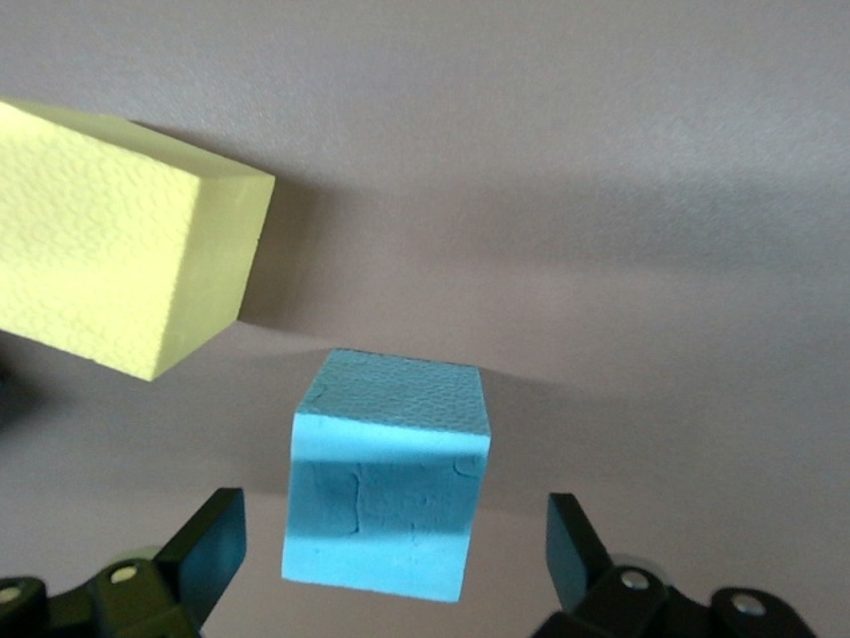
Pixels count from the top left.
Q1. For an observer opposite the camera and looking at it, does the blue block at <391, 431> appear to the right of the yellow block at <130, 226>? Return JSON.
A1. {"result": "no"}

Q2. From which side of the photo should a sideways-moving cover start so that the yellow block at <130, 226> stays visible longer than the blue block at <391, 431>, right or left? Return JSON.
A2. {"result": "right"}

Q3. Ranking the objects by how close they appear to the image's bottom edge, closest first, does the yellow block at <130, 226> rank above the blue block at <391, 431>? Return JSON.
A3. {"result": "no"}

